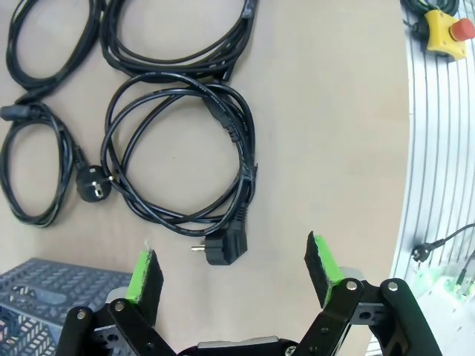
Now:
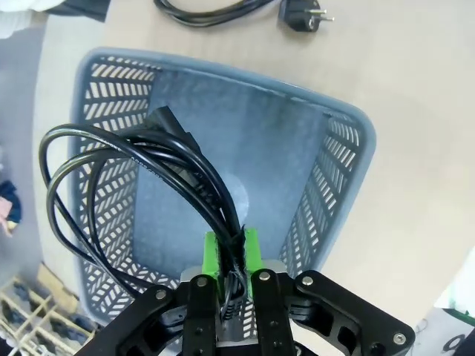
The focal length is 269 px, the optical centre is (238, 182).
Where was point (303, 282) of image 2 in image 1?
on the gripper
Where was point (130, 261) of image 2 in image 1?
out of view
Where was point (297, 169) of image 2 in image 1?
hidden
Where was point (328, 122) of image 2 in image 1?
hidden
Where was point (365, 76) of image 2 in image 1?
[158, 237]
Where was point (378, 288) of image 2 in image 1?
out of view
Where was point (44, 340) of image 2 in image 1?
out of view
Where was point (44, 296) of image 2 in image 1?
out of view
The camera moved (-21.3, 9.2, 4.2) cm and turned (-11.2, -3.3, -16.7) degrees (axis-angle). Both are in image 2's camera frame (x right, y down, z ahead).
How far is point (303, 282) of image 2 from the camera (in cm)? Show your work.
Same point in image 1: it moves with the camera, so can't triangulate
Depth ≈ 10.0 cm
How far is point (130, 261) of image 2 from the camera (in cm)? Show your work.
Same point in image 1: out of view, so can't triangulate
Depth ≈ 37.0 cm
